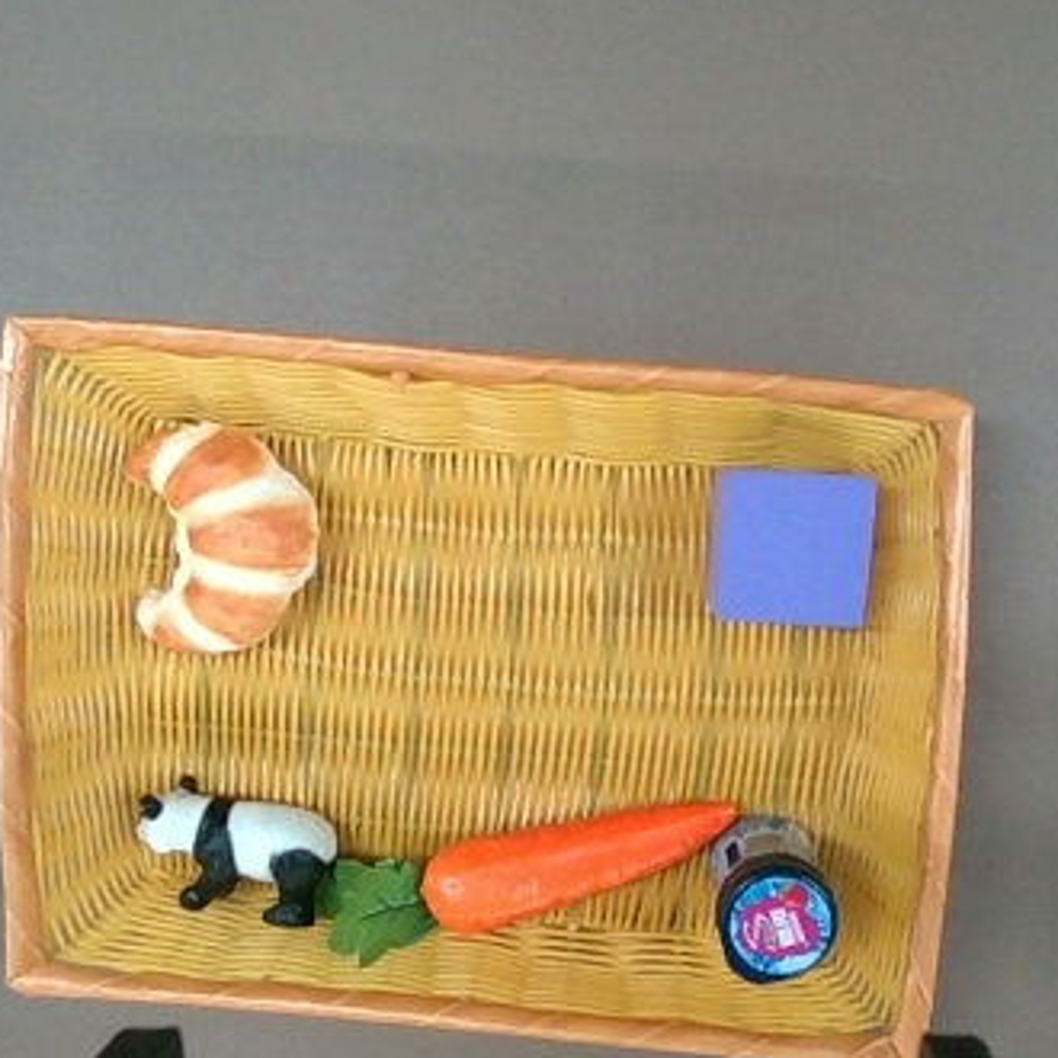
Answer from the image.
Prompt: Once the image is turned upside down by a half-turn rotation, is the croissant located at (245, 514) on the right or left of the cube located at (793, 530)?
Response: right

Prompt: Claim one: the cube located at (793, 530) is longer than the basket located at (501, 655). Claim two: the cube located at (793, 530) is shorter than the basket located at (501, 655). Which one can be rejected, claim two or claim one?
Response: claim one

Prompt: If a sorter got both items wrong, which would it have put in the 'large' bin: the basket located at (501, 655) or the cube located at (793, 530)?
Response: the cube

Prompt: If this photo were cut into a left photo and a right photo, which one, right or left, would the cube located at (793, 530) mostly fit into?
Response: right

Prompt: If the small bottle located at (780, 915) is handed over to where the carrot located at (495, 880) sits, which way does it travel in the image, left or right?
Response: left

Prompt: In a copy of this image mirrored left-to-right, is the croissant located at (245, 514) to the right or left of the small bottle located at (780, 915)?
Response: right

